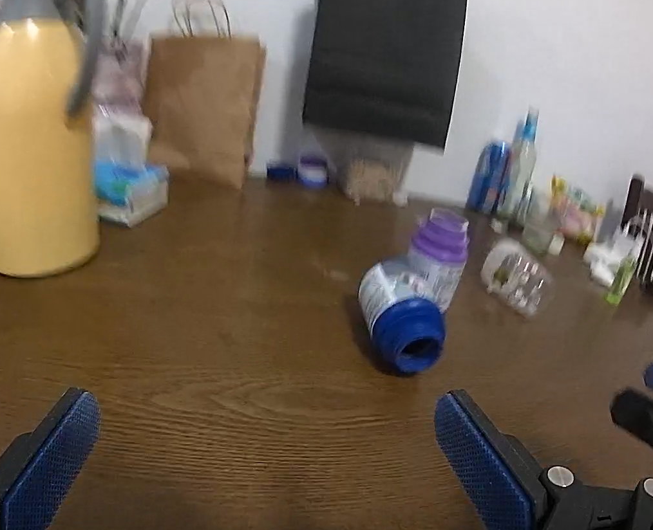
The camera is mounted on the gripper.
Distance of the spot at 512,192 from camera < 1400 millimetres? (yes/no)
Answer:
yes
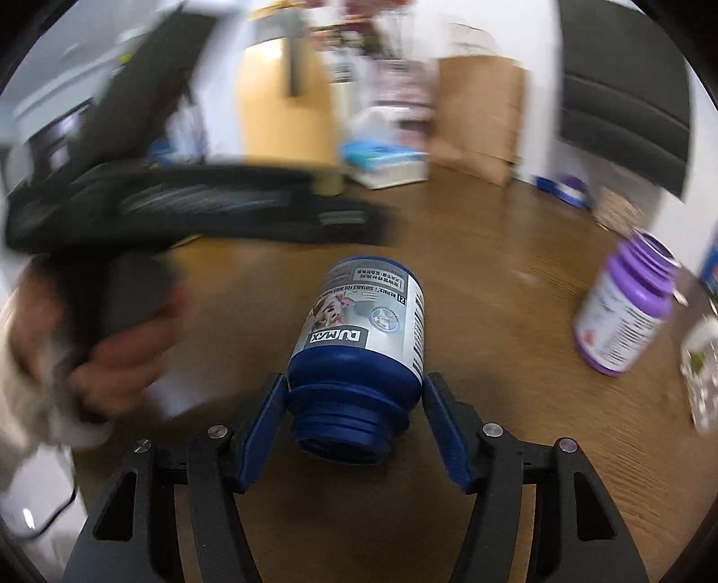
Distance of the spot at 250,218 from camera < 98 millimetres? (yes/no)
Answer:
yes
